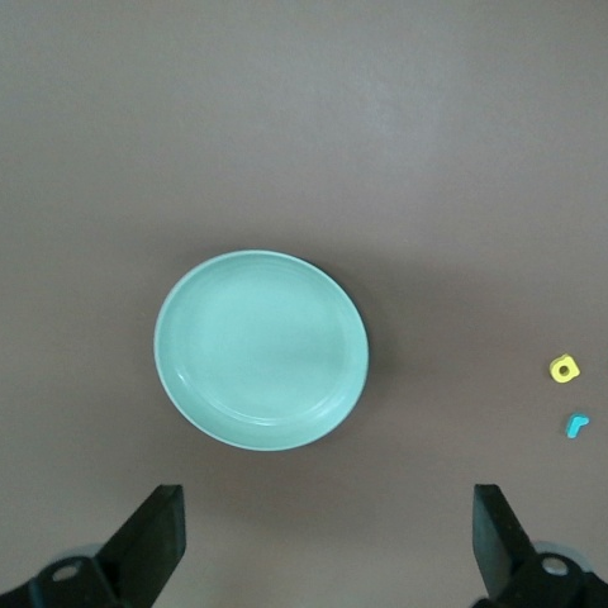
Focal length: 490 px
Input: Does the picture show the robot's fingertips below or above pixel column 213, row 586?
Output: The robot's fingertips appear above pixel column 213, row 586 in the picture.
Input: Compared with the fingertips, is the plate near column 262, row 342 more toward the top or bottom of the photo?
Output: The plate near column 262, row 342 is nearer the top of the photo than the fingertips.
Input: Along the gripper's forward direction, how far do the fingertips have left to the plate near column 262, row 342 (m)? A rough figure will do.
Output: Estimated 0.31 m.
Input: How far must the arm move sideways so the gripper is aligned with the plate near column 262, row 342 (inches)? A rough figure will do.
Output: Around 3 in left.
